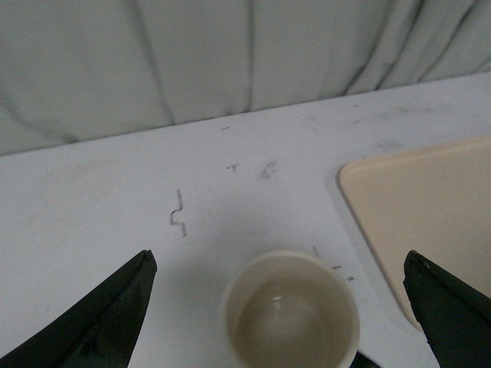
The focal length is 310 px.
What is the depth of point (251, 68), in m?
0.404
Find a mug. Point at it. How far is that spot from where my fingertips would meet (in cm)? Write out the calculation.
Where the fingertips would meet: pixel (272, 253), depth: about 10.2 cm
Mug: pixel (291, 310), depth: about 29.1 cm
Ahead = object depth - fingertip depth = 29.1 - 10.2 = 18.9 cm
Right of the fingertips: about 3.5 cm
Down from the fingertips: about 9.6 cm
Distance = sqrt(ahead^2 + right^2 + down^2) = sqrt(18.9^2 + 3.5^2 + 9.6^2) = 21.5 cm
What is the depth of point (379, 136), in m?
0.438
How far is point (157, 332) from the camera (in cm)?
28.6
